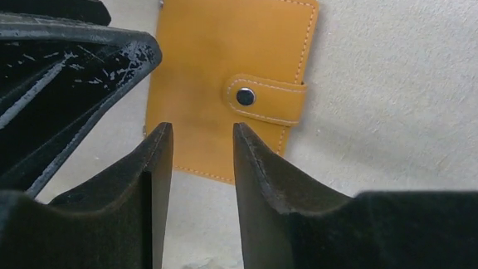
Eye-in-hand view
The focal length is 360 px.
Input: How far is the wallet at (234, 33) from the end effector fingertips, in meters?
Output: ~0.059 m
